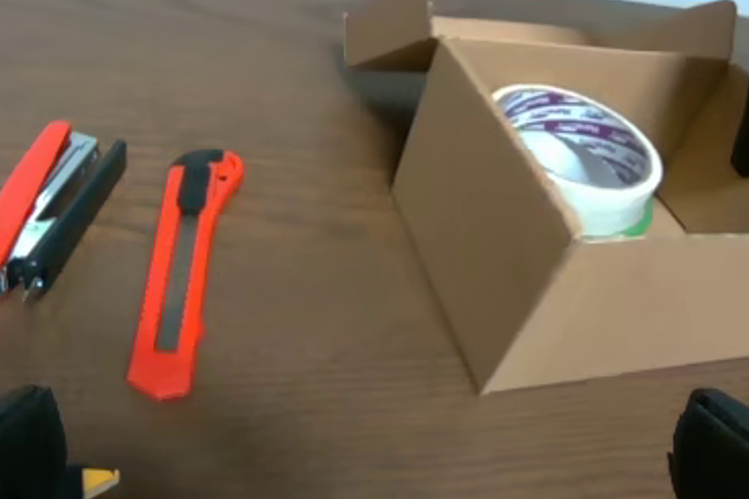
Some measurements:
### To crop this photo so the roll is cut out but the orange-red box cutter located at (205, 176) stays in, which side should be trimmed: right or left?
Right

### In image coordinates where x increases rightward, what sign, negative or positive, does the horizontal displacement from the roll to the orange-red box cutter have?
Negative

